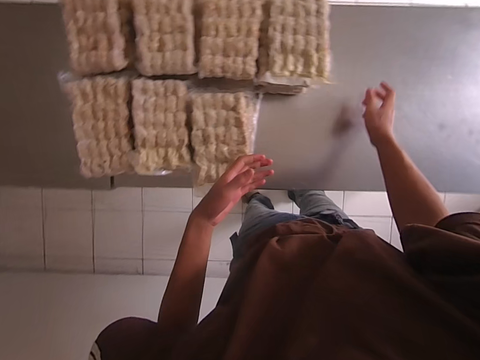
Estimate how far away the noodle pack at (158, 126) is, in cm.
57.7
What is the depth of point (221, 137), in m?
0.577
